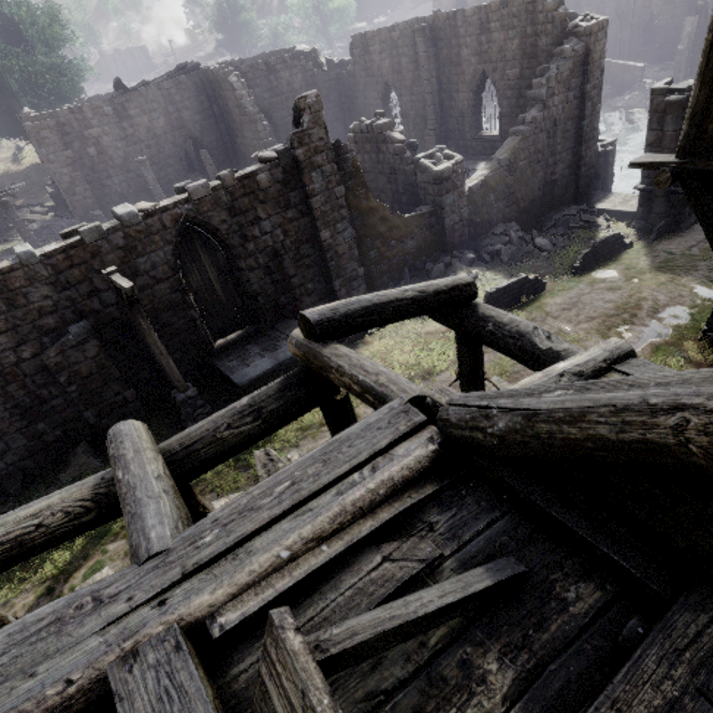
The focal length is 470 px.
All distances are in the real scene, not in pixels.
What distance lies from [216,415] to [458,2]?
2654 inches

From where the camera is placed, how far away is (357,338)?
1592cm

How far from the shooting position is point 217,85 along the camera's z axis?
3053cm

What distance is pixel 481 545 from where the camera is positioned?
2.87 metres

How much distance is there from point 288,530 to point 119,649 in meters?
1.08

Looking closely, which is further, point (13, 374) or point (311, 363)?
point (13, 374)

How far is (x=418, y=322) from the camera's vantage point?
1631cm

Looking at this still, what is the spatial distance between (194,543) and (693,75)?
60.3m

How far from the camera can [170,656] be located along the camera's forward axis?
8.21ft

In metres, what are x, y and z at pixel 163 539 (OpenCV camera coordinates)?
(-1.29, 1.24, 3.19)

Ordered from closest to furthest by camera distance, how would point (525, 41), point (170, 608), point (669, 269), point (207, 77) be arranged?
point (170, 608) → point (669, 269) → point (525, 41) → point (207, 77)

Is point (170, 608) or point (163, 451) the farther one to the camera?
point (163, 451)

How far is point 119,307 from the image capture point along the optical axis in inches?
542

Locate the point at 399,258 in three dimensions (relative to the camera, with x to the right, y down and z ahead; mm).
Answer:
(1799, -3777, 18915)

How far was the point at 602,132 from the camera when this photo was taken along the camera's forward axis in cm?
4413

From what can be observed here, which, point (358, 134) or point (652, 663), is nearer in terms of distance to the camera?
point (652, 663)

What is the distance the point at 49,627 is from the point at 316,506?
1.66 meters

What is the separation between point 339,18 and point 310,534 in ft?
313

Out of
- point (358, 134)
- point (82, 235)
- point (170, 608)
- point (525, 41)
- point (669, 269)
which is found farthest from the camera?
point (525, 41)

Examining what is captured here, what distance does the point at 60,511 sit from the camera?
189 inches

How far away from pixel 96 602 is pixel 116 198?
106ft

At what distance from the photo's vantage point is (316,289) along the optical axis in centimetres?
1724

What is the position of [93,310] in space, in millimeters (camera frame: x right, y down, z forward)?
(-6959, -1151, 13371)
